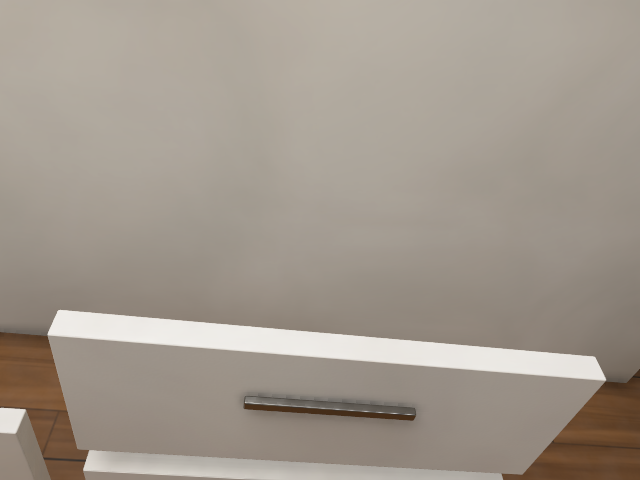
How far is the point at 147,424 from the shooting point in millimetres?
582

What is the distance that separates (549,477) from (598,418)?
0.696ft

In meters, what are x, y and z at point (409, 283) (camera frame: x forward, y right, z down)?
(1.010, 0.167, 0.081)

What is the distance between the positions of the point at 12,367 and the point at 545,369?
0.950m

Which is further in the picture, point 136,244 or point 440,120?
point 136,244

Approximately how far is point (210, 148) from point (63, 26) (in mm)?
243

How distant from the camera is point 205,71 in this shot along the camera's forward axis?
727mm

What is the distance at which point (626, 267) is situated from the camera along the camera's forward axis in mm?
995

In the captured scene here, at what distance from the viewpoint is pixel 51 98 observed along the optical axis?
0.748 m

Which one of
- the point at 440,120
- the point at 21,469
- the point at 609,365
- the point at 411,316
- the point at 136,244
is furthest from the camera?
the point at 609,365

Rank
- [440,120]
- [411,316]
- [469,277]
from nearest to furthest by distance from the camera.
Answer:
[440,120]
[469,277]
[411,316]

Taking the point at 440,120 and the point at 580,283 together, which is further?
the point at 580,283

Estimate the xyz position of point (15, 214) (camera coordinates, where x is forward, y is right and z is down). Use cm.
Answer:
(88.1, -49.6, -4.2)

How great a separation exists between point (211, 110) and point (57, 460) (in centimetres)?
64.4

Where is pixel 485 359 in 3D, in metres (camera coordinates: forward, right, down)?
(0.540, 0.165, 0.119)

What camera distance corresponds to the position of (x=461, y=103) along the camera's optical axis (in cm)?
76.7

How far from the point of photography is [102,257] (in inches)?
37.34

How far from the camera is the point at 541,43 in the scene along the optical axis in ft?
2.336

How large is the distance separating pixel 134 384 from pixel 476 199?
0.598 meters

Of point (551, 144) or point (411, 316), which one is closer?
point (551, 144)

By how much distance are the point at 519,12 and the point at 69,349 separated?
25.48 inches

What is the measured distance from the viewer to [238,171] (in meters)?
0.835

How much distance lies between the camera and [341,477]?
27.30 inches
